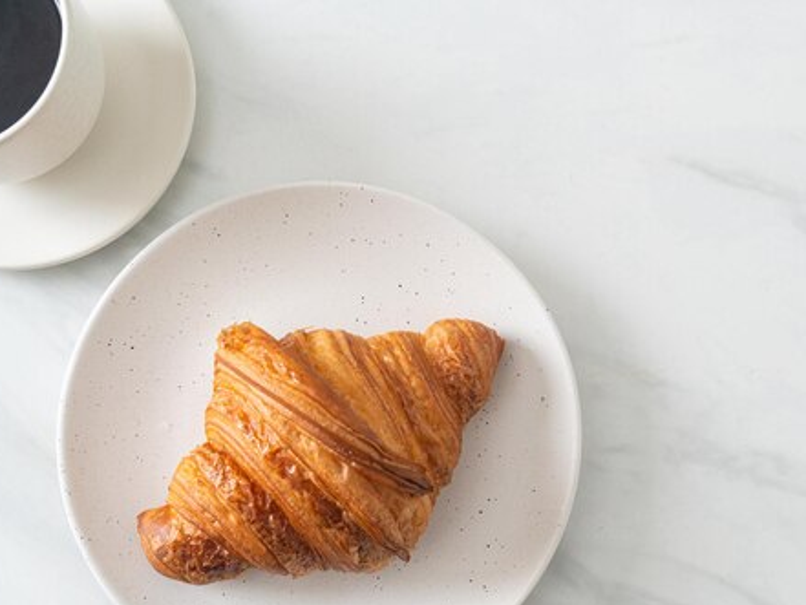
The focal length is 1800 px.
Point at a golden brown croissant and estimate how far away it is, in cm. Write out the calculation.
Position in the image: (320, 450)
Edges: (148, 556), (499, 340)
Size in pixels = sqrt((499 - 148)^2 + (556 - 340)^2) = 412 px
True size: about 15.8 cm
Depth = focal length * true size / size in pixels = 1800 * 15.8 / 412 = 69.0 cm
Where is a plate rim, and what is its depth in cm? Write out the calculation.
Position in the image: (66, 441)
Edges: (63, 386), (574, 499)
Size in pixels = sqrt((574 - 63)^2 + (499 - 386)^2) = 523 px
True size: about 21.2 cm
Depth = focal length * true size / size in pixels = 1800 * 21.2 / 523 = 73.0 cm
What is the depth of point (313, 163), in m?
0.764
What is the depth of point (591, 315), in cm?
76.9
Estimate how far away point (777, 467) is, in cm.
77.3
